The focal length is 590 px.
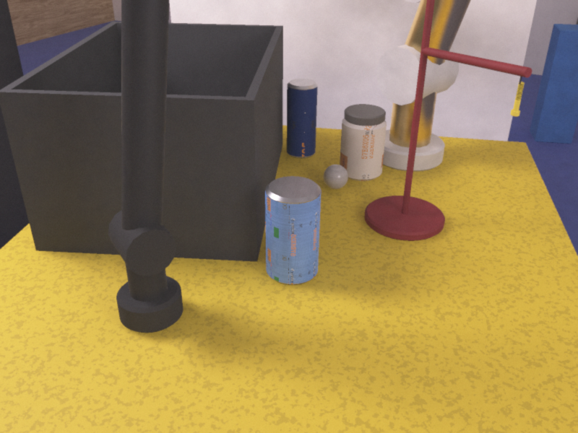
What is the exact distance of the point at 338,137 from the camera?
115.0 centimetres

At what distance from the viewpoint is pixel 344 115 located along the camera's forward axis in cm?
95.1

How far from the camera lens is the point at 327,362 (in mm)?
610

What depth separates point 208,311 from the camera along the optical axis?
2.234 feet

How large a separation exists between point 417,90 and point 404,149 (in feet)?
0.836

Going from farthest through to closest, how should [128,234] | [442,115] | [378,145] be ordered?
1. [442,115]
2. [378,145]
3. [128,234]

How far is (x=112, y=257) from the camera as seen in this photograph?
2.550 ft

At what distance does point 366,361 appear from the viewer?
61.2 cm

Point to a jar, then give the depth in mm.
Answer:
(363, 141), 941 mm

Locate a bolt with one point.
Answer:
(517,100)

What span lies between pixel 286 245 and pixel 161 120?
21.9cm

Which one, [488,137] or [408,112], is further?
[488,137]

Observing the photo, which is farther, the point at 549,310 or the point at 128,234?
the point at 549,310

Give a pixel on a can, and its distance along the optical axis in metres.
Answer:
[301, 117], 1.018 metres

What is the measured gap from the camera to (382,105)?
1.366 metres

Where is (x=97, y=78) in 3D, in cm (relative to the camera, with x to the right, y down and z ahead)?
(-30.8, -22.2, 94.2)

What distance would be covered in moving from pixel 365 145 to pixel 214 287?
1.213ft

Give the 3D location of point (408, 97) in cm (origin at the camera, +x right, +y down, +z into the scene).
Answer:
(19.5, -19.5, 95.8)

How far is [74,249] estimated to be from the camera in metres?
0.783

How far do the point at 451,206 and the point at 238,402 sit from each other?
49.7cm
